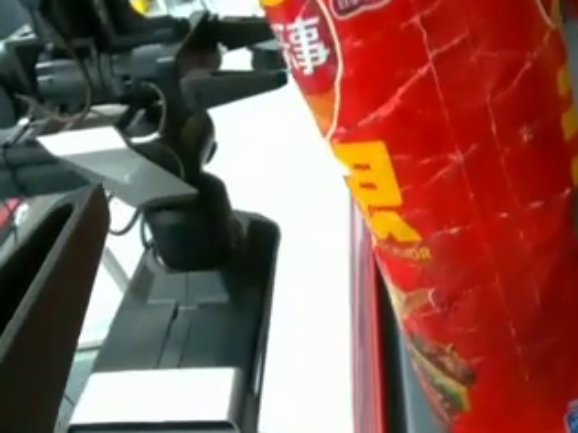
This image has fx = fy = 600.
Question: If you measured straight from the surface at column 379, row 337 to the surface at column 545, row 86 with a ruler, what would you get in cm? Format: JSON
Answer: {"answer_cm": 16.8}

Question: Determine whether the surface at column 569, row 258 or the surface at column 379, row 337 is closer to the camera. Format: JSON
Answer: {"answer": "surface at column 569, row 258"}

Question: Which is nearer to the camera, would you say: the surface at column 171, row 163 or the surface at column 545, row 86? Format: JSON
Answer: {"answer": "surface at column 545, row 86"}

Question: how far away is the surface at column 556, row 103 from the camera in this shot
In cm, please. Format: JSON
Answer: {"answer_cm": 12.4}

Question: If I'm looking through this camera, how far away is the surface at column 469, row 205 in cm? Format: JSON
Answer: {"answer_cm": 13.0}

Question: Tell me the distance from the viewpoint to the surface at column 562, row 132. In cm, please. Format: JSON
Answer: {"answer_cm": 12.7}

